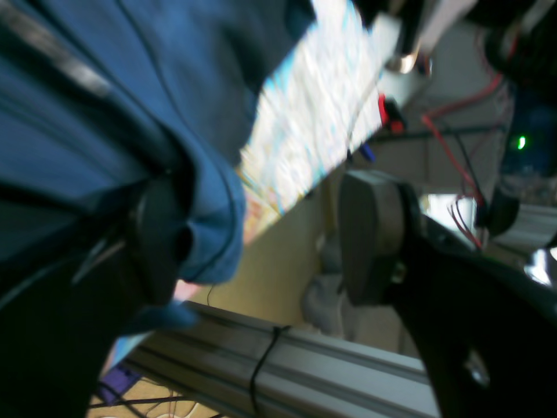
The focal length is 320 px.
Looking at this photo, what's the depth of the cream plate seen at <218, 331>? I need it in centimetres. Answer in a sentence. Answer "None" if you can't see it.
None

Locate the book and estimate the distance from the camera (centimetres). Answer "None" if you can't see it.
None

